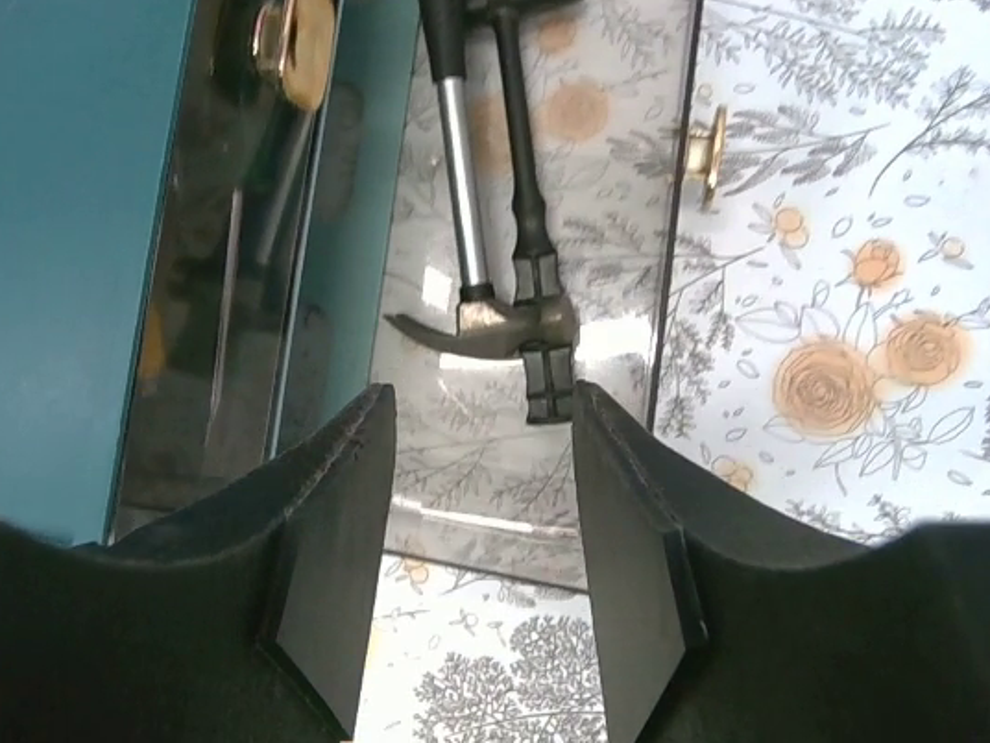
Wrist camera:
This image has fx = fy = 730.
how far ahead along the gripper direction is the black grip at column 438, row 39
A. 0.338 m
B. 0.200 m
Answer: B.
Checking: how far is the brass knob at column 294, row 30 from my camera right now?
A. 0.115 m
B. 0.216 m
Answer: B.
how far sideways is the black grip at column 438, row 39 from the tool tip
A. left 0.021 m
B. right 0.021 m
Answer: A.
